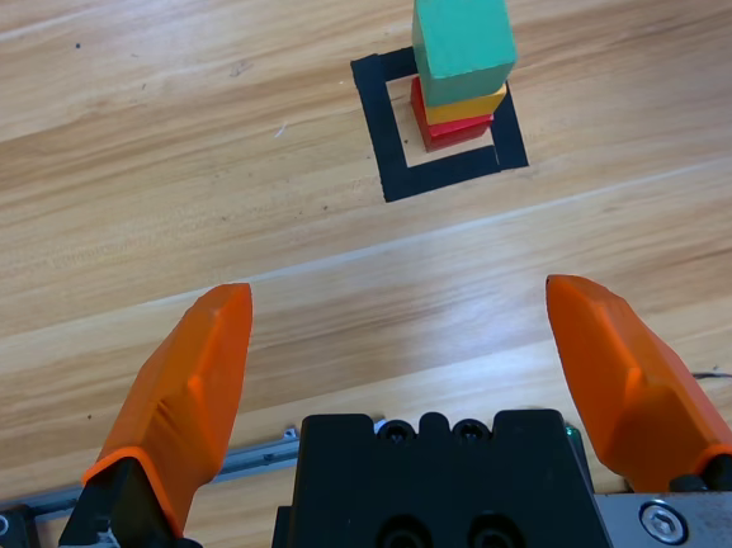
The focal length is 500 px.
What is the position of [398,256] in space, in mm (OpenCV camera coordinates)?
(23, -12, 345)

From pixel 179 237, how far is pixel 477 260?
20.9cm

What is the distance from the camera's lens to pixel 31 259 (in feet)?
1.173

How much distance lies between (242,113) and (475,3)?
0.186 meters

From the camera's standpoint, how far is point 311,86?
1.147ft

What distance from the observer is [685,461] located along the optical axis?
3.43 inches

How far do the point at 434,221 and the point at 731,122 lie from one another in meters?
0.214

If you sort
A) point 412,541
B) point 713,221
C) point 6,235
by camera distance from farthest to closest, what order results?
point 6,235 > point 713,221 > point 412,541

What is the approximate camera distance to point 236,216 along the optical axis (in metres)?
0.351

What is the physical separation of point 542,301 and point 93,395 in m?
0.322

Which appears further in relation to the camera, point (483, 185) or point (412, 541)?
point (483, 185)

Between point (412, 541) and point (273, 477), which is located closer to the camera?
point (412, 541)

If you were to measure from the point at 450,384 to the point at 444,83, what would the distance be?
0.199 m

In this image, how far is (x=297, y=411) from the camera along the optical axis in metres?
0.346

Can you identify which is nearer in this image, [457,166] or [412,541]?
[412,541]

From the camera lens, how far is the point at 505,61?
22.5 cm

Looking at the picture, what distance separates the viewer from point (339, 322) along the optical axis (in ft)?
1.136

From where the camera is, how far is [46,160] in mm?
358

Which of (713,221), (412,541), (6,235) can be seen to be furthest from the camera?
(6,235)

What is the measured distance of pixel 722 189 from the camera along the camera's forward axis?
0.335 m

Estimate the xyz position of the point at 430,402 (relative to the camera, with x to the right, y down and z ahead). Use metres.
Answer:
(0.044, 0.088, 0.342)

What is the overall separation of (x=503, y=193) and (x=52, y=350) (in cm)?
33.7

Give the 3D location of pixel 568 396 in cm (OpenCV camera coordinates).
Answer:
(13.8, 8.3, 33.8)
